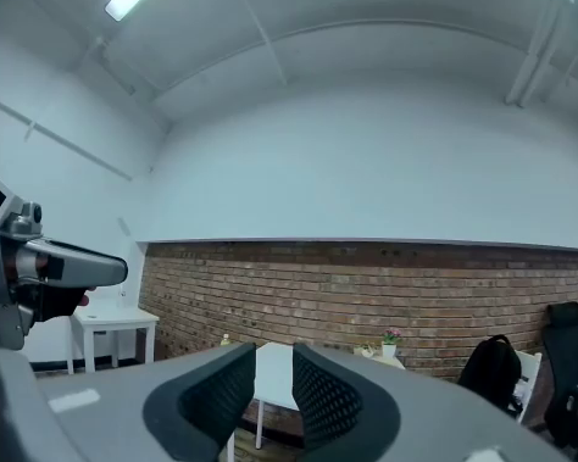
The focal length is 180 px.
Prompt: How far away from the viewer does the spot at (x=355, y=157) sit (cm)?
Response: ~114.4cm.

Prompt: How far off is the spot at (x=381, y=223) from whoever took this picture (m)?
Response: ~0.970m.

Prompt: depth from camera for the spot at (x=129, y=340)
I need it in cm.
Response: ~136.7cm.

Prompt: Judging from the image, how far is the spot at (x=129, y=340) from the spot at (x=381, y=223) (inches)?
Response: ~100.6in.

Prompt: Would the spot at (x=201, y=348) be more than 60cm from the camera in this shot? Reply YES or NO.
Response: YES.

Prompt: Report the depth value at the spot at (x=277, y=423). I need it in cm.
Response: ~84.1cm.

